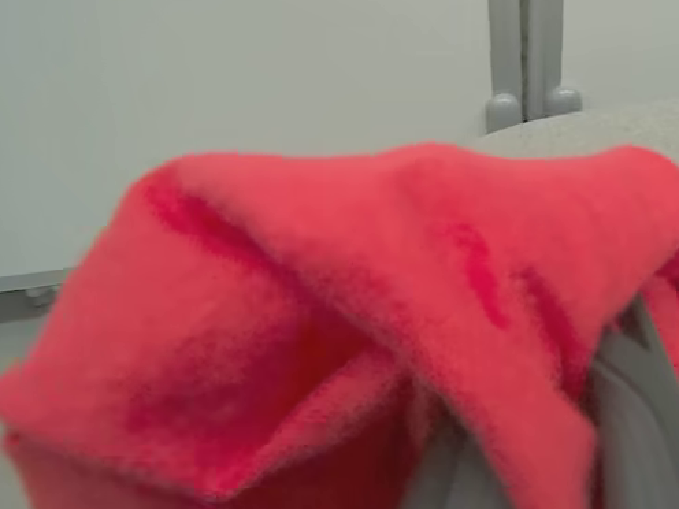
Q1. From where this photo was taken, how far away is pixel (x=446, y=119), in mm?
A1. about 752 millimetres

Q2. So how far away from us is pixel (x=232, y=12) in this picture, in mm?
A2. about 703 millimetres

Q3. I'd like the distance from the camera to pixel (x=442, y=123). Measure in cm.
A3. about 75.5 centimetres

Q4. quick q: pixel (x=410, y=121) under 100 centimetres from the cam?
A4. yes

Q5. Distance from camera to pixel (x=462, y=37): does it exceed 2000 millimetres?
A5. no

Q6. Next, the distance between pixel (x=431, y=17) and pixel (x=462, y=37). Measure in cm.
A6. about 3.8 centimetres

